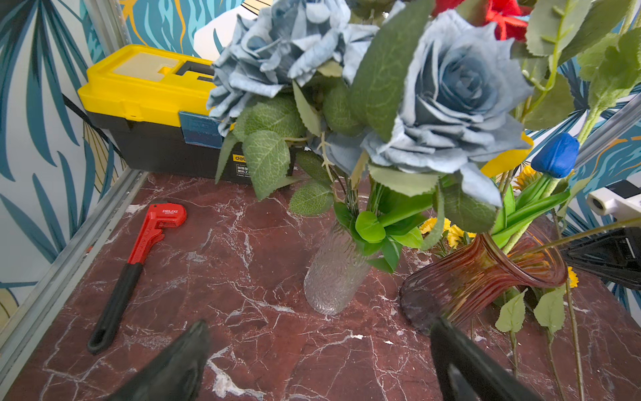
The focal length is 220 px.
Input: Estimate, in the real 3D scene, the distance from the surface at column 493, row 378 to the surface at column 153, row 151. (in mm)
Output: About 529 mm, straight-line.
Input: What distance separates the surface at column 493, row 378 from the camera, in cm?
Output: 6.3 cm from the camera.
